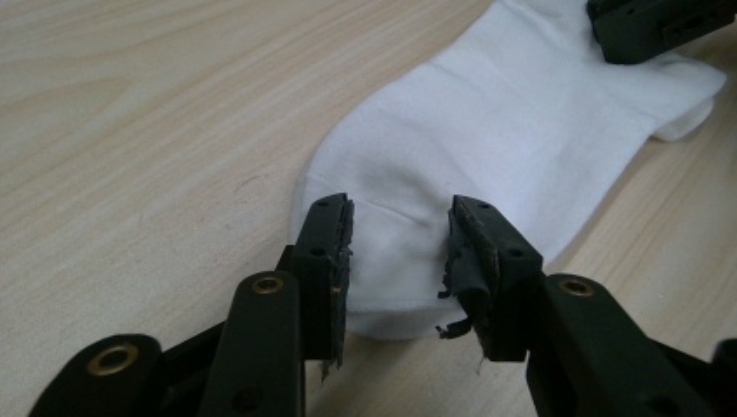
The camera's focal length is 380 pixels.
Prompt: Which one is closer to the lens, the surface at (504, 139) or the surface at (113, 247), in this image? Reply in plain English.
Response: Comparing the surface at (504, 139) and the surface at (113, 247), the smaller distance from the camera belongs to the surface at (113, 247).

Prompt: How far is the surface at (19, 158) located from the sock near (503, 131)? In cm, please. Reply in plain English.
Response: The direct distance between the surface at (19, 158) and the sock near (503, 131) works out to 15.8 cm.

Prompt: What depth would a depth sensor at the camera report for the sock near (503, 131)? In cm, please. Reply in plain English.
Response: The camera depth at the sock near (503, 131) is 13.6 cm.

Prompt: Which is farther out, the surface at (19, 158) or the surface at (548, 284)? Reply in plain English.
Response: Measured from the camera, the farther of the surface at (19, 158) and the surface at (548, 284) is the surface at (19, 158).

